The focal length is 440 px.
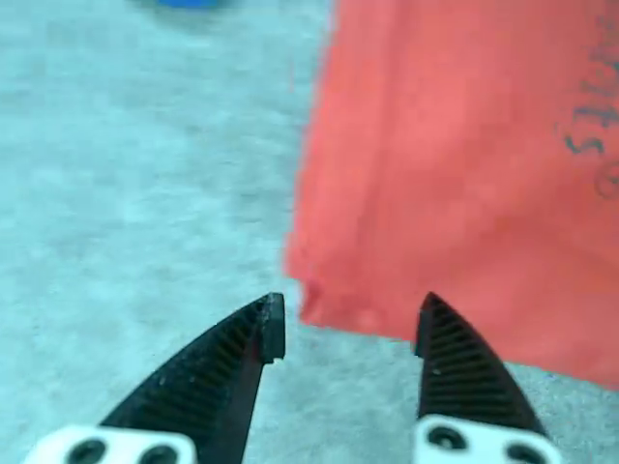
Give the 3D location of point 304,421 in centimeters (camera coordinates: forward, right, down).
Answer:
(19.1, 0.2, 8.4)

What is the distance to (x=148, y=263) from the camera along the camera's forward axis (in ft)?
0.568

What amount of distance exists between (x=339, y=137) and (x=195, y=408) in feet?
0.339

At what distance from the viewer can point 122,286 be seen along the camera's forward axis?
177 millimetres

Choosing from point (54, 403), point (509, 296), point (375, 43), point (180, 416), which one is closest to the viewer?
point (180, 416)

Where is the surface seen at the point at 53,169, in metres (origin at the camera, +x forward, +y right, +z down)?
(0.163, -0.091, -0.022)

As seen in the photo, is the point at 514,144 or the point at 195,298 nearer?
the point at 514,144

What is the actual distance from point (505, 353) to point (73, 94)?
0.190 metres

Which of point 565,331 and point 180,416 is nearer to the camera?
point 180,416

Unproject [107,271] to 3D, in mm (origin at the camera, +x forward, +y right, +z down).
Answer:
(175, -76, 17)

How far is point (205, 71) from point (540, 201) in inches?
5.00

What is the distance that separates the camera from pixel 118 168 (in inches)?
6.39

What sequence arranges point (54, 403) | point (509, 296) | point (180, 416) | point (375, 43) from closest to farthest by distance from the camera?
1. point (180, 416)
2. point (375, 43)
3. point (509, 296)
4. point (54, 403)

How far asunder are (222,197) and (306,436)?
111mm

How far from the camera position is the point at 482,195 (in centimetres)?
15.9

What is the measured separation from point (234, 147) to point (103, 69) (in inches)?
2.02

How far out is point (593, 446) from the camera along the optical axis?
7.44 inches

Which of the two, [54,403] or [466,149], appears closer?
[466,149]

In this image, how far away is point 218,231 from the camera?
0.551 ft

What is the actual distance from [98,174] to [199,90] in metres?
0.050

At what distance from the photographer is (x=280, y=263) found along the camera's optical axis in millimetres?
171

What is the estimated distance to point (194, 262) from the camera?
17.2cm

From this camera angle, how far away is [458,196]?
160 mm
